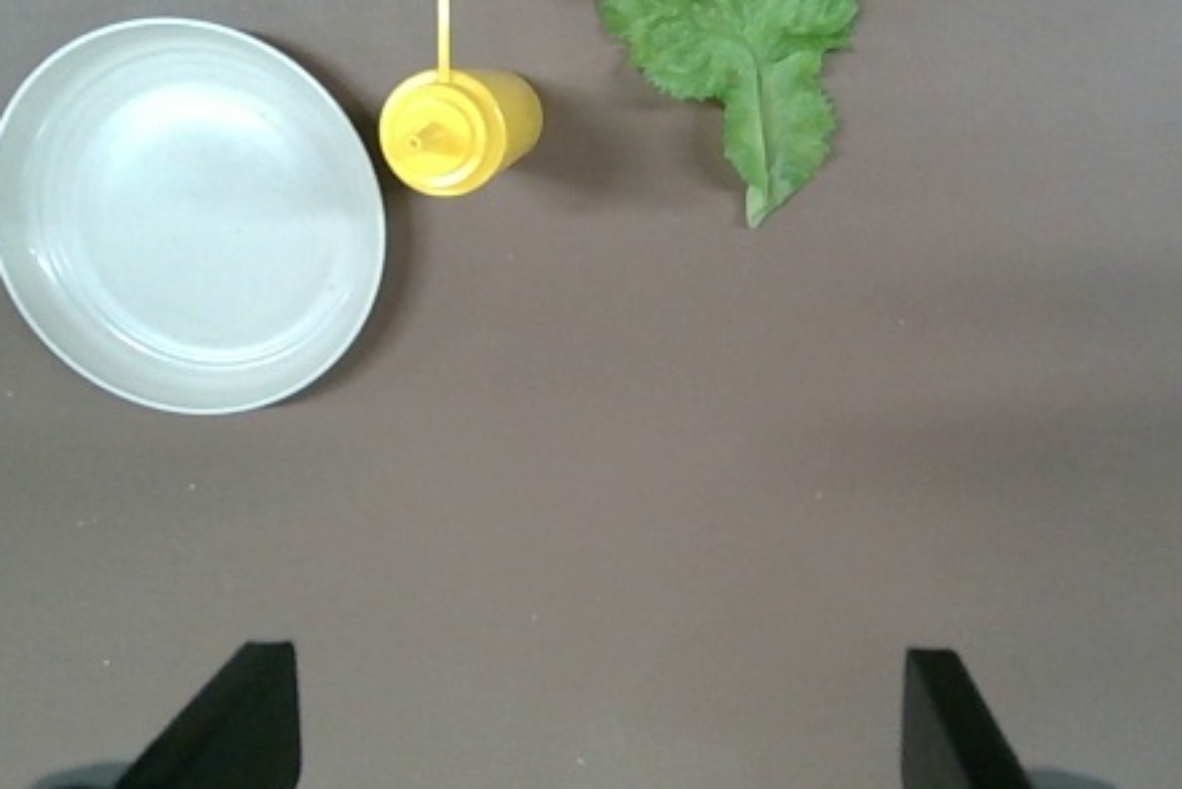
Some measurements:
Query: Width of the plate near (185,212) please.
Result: The plate near (185,212): about 198 millimetres.
